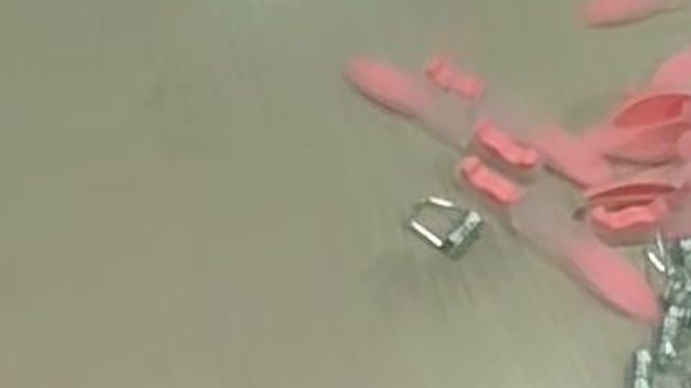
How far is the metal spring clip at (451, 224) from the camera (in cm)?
35.1
